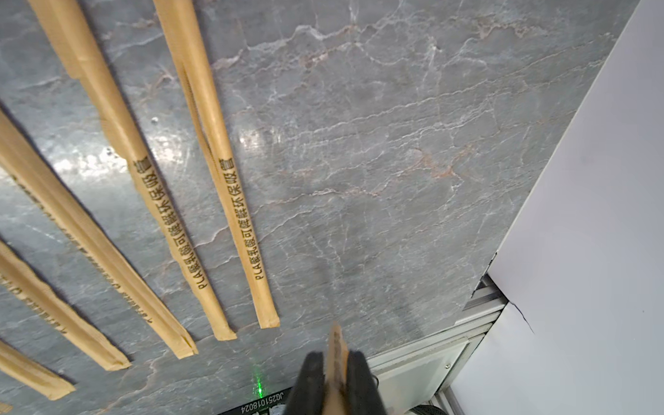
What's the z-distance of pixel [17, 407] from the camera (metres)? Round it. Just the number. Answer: 0.21
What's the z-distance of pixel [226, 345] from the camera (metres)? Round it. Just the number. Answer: 0.25
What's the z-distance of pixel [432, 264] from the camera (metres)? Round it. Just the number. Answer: 0.28
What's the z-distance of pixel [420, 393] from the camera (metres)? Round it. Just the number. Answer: 0.55
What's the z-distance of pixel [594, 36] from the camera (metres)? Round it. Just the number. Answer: 0.18
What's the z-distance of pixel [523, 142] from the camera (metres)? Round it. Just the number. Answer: 0.22
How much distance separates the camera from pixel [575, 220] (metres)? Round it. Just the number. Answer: 0.32
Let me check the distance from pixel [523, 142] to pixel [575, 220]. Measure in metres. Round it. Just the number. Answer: 0.16
